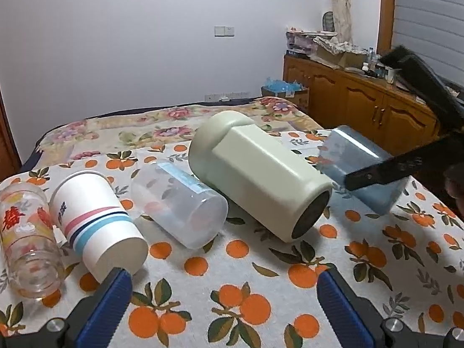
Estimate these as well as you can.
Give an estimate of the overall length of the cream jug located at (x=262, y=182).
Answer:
That's around 14.9 centimetres.
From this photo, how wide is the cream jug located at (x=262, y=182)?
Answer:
It's about 7.4 centimetres across.
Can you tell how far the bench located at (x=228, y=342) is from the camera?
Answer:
Looks like 16.4 centimetres.
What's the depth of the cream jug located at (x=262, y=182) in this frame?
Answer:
21.8 centimetres or so.
